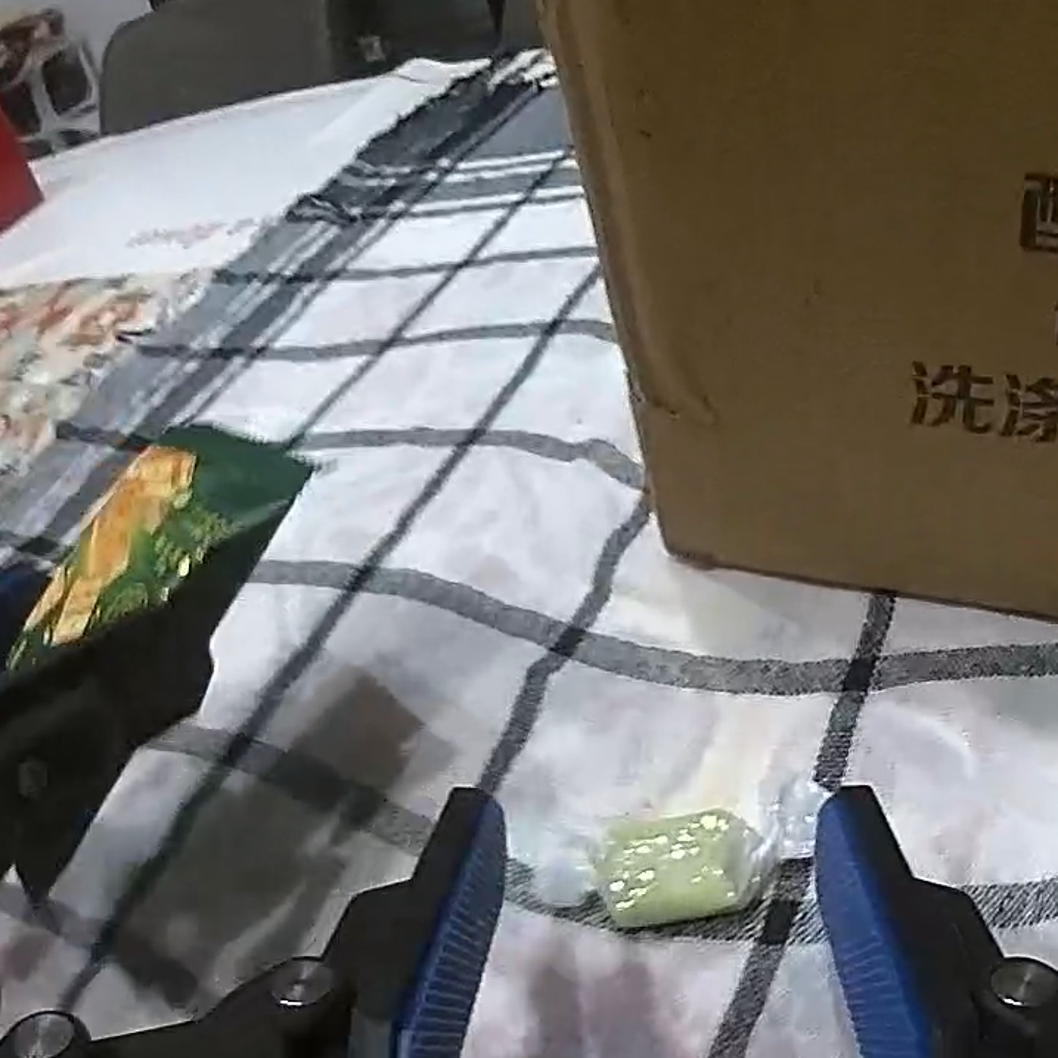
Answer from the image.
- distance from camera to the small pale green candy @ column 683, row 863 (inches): 5.6
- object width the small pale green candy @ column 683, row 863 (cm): 2.5
